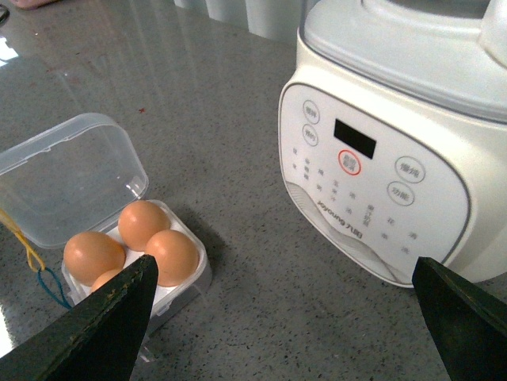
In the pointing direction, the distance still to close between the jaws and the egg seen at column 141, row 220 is 13.9 cm.
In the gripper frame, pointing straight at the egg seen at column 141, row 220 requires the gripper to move down.
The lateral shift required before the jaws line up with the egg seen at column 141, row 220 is 10.2 cm left.
